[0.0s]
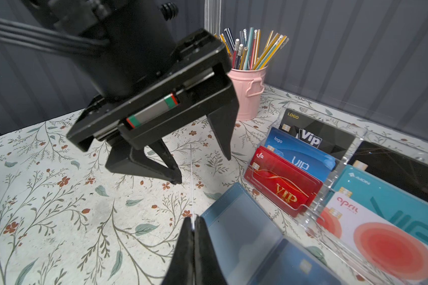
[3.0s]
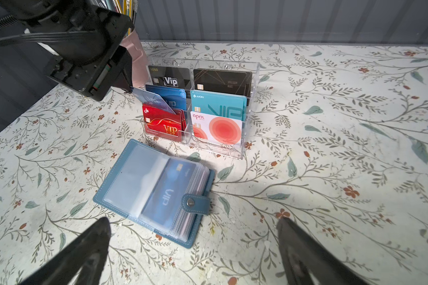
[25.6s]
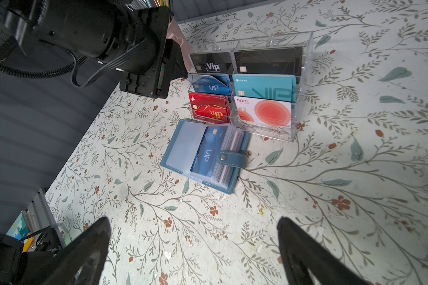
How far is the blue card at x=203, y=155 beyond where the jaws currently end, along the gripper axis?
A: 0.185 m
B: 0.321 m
A

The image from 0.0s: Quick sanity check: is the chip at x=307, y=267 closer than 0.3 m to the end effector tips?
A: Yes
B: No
A

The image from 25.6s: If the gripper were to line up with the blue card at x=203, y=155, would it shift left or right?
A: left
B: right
B

